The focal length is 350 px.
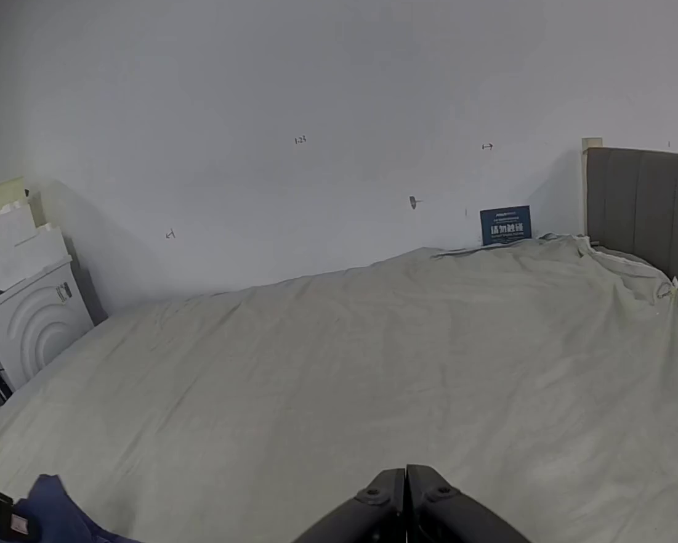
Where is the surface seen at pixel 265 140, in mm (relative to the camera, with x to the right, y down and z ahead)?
(-271, -463, 1198)

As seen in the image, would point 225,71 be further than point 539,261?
Yes

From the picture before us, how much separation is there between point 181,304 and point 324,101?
2.954ft

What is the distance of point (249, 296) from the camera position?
3.817 ft

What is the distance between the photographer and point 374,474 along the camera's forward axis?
37.4cm

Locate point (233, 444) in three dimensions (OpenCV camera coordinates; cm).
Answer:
(-17.3, 25.6, 48.4)

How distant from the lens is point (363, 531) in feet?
0.21

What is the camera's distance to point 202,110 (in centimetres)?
120.3

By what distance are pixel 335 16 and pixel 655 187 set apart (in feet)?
3.54

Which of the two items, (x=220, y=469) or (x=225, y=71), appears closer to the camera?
(x=220, y=469)

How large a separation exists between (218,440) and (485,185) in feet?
3.49

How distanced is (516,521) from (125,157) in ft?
5.63

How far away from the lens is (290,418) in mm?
512

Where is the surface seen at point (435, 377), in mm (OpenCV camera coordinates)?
(146, 164, 509)

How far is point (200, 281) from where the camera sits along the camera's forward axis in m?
1.44

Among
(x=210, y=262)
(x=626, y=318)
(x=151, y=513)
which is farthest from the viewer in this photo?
(x=210, y=262)

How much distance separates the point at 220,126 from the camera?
1.21 m

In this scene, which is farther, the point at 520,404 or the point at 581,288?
the point at 581,288

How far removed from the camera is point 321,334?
0.75 metres

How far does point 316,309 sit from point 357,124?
63.5cm

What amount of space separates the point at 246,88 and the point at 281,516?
4.140ft

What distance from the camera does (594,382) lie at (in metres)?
0.38

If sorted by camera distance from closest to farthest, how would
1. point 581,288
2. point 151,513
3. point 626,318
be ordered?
point 151,513 < point 626,318 < point 581,288
